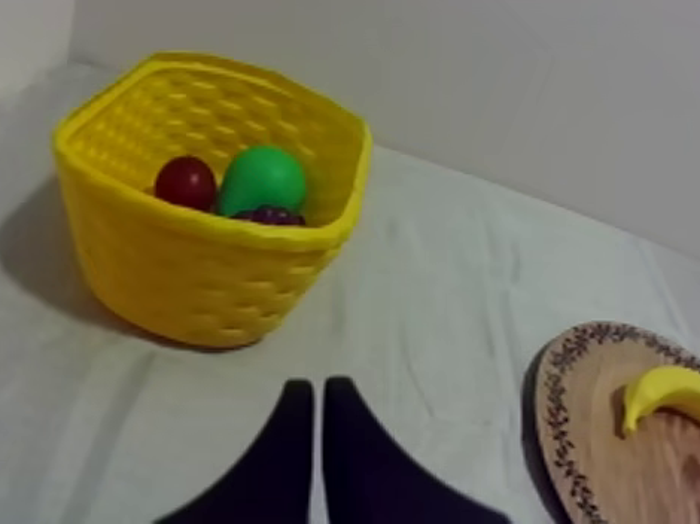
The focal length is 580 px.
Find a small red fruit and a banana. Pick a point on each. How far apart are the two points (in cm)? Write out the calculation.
Small red fruit: pixel (185, 180), depth ≈ 41.3 cm
Banana: pixel (678, 389), depth ≈ 38.5 cm
Difference across the image ≈ 42.2 cm
Depth difference = 41.3 − 38.5 = 2.8 cm
Total distance = √(difference across the image² + depth difference²) = √(42.2² + 2.8²) = 42.3 cm
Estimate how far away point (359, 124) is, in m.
0.418
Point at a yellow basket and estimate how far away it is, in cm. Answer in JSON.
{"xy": [203, 276], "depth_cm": 29.6}
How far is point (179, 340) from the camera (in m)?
0.352
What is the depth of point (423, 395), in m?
0.368
